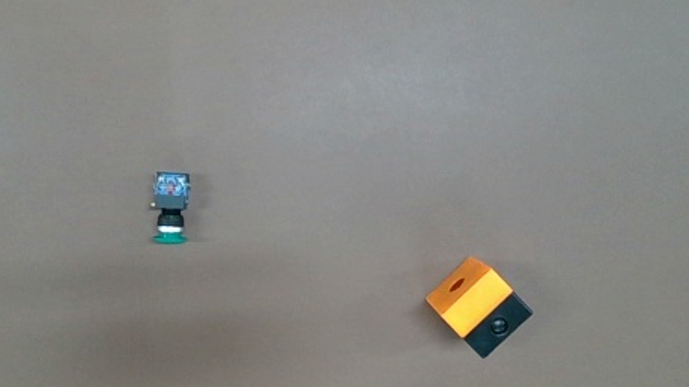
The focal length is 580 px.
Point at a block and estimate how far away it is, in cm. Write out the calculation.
Position in the image: (474, 300)
Edges: (450, 274), (507, 336)
Span in the image = √((507 - 450)² + (336 - 274)²) = 84 px
Physical span ≈ 8.9 cm
Distance = focal length · physical span / span in the image = 580 · 8.9 / 84 = 61.5 cm
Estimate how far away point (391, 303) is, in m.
0.671
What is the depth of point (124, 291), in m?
0.673
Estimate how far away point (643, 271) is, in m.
0.664
